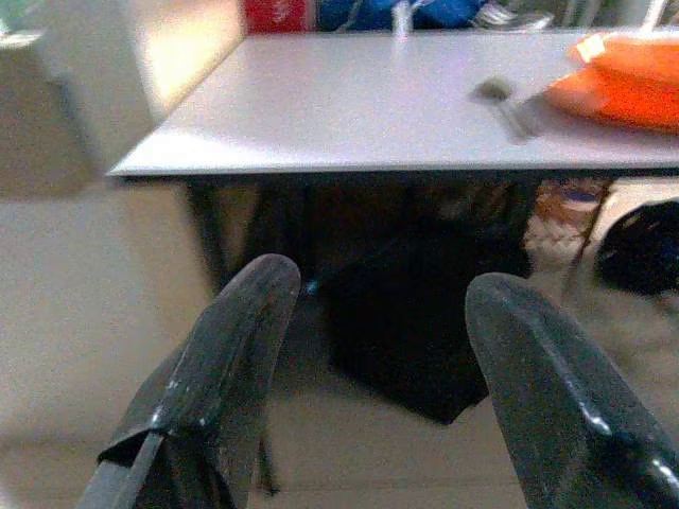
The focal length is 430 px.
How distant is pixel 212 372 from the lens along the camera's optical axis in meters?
0.06

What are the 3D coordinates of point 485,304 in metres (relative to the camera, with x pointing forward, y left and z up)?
(0.092, -0.030, -0.011)

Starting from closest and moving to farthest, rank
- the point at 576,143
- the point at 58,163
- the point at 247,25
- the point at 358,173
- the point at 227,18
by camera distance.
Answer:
the point at 358,173
the point at 576,143
the point at 58,163
the point at 227,18
the point at 247,25

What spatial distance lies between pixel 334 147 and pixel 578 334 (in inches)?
14.13

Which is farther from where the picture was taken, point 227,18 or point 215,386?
point 227,18

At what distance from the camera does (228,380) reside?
63mm

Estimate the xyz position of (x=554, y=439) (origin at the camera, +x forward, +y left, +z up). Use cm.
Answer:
(6.6, -3.2, -2.8)

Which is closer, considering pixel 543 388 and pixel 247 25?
pixel 543 388

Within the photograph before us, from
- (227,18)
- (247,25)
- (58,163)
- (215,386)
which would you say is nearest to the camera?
(215,386)

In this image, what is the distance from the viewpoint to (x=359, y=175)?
36.6 centimetres

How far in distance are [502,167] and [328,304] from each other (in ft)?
2.13

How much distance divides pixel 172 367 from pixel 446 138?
1.334 feet

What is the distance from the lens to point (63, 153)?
51.0 cm

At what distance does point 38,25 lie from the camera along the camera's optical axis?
0.43 m

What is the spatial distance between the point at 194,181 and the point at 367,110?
0.23 meters

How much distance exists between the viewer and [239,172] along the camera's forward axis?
0.36 metres

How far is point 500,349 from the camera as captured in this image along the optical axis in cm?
8.5

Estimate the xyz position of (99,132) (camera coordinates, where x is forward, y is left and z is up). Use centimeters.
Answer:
(49.5, 27.9, 14.0)

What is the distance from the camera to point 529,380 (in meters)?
0.07

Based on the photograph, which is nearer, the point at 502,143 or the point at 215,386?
the point at 215,386

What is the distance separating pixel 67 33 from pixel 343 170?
322 mm

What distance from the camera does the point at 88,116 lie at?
48.3 cm

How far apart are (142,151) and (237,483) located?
393 mm
